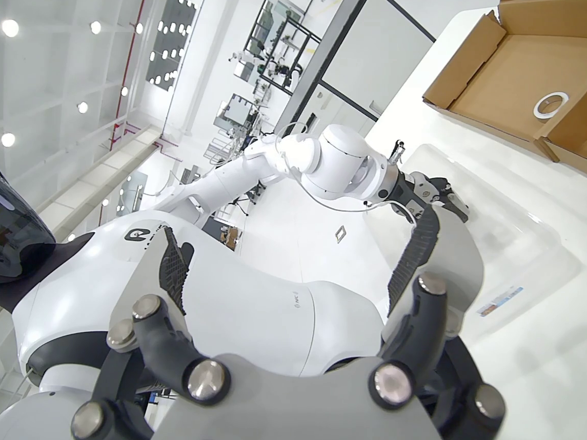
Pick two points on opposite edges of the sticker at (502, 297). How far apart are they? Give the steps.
Real size ≈ 7.0 cm
Opposite edges: (479, 314), (520, 286)
Size in the image = √((520 − 479)² + (314 − 286)²) = 50 px
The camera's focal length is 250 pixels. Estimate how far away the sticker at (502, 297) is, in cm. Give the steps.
Distance from the camera = focal length × real size / size in the image = 250 × 7.0 / 50 = 35.0 cm
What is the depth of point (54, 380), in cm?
27.6
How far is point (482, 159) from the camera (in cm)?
44.5
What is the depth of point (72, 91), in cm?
368.9
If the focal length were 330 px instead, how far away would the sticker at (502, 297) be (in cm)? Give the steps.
Distance from the camera = focal length × real size / size in the image = 330 × 7.0 / 50 = 46.2 cm
